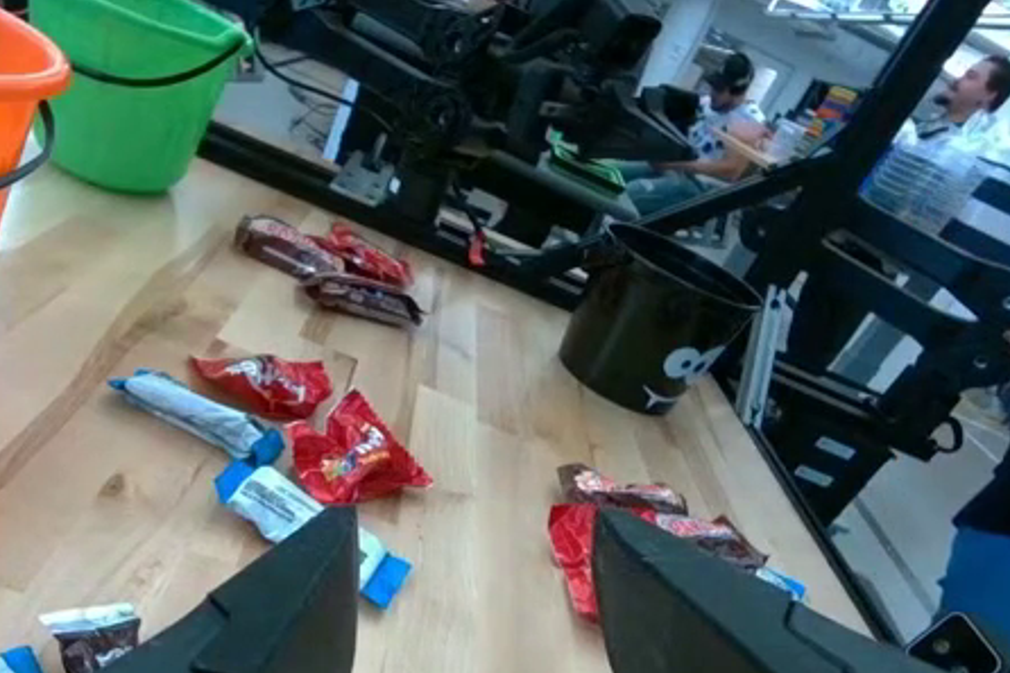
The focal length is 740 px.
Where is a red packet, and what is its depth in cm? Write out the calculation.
Pixel: (281, 388)
Edges: (202, 374), (329, 396)
Size in pixels = √((329 - 202)² + (396 - 374)²) = 129 px
Physical size ≈ 7.1 cm
Depth = focal length × physical size / size in pixels = 740 × 7.1 / 129 = 40.7 cm
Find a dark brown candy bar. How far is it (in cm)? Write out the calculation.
Pixel: (363, 297)
Edges: (305, 281), (423, 313)
Size in pixels = √((423 - 305)² + (313 - 281)²) = 122 px
Physical size ≈ 9.7 cm
Depth = focal length × physical size / size in pixels = 740 × 9.7 / 122 = 58.8 cm
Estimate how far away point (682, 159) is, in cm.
55.1
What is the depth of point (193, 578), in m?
0.29
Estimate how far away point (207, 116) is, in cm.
57.2
